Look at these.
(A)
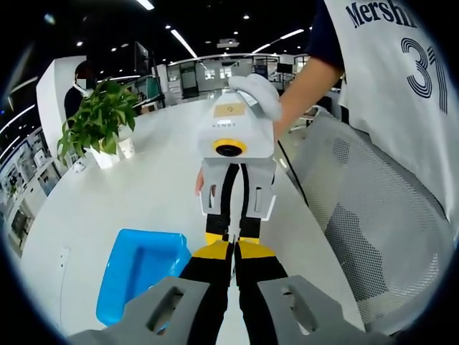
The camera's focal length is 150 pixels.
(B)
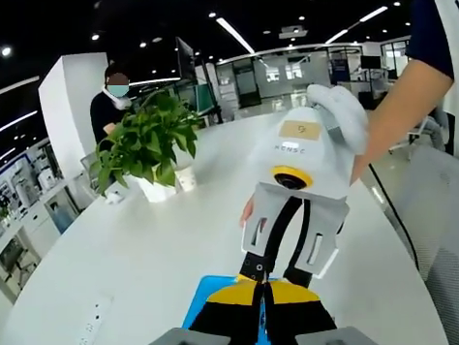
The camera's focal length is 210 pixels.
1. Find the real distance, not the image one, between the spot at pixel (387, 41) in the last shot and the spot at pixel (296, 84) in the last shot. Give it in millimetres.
My estimate is 3224 mm.
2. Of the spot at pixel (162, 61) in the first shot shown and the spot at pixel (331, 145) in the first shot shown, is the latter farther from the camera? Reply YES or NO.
NO
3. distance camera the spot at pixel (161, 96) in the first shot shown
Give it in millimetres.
1456 mm.
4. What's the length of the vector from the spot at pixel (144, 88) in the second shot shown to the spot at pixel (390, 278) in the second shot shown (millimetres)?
6183 mm
